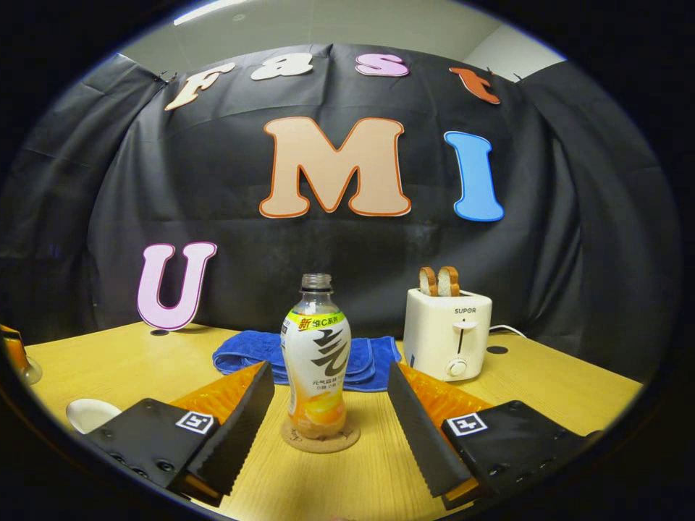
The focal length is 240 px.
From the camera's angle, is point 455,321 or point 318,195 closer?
point 455,321

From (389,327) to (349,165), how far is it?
51.6 centimetres

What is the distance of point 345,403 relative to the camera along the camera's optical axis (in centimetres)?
28.9

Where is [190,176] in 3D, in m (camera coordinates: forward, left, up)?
(0.577, 0.507, 0.320)

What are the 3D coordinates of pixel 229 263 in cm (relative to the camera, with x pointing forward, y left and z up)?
(60.3, 34.2, -0.7)

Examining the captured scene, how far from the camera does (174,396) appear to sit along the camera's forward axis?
218 millimetres

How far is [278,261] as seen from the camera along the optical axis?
60.3 cm

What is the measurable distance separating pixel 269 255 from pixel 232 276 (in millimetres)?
138

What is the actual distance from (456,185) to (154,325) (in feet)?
3.371

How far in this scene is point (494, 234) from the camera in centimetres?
61.6

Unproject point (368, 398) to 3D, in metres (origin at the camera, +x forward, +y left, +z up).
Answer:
(0.302, -0.035, -0.246)

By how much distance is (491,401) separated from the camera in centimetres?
24.7

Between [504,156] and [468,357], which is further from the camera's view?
[504,156]

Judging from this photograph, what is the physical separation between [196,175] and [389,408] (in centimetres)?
84.2

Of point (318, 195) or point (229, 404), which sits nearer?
point (229, 404)

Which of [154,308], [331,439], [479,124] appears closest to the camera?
[331,439]

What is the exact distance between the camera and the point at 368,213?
23.11 inches

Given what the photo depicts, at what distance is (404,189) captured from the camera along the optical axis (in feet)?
1.943

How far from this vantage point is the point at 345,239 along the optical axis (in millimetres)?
597

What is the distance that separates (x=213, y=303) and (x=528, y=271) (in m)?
1.067

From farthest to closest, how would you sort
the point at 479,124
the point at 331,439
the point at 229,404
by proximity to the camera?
1. the point at 479,124
2. the point at 331,439
3. the point at 229,404

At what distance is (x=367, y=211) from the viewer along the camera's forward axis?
1.923ft

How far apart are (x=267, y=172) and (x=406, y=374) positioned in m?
0.625
